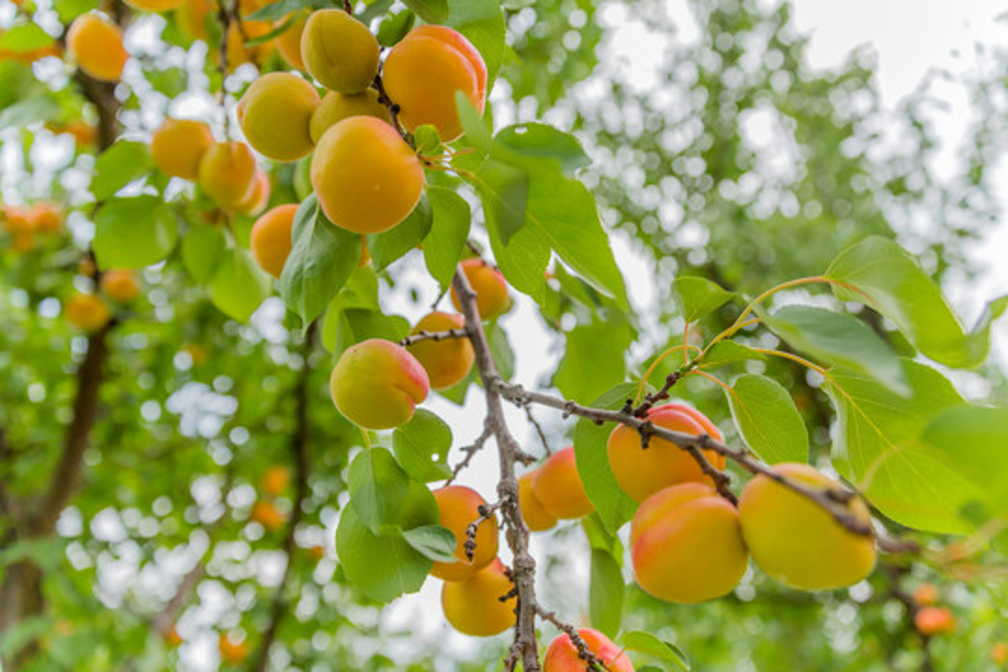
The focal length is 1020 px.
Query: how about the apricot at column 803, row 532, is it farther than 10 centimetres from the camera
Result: yes
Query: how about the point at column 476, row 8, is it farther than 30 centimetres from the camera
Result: yes
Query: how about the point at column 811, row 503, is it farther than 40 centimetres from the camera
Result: no
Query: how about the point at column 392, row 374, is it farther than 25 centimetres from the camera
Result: yes
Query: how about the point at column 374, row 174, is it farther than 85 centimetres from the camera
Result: no
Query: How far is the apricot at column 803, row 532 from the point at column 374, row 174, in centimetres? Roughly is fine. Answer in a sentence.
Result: The segment joining the apricot at column 803, row 532 and the point at column 374, row 174 has a length of 18 centimetres.
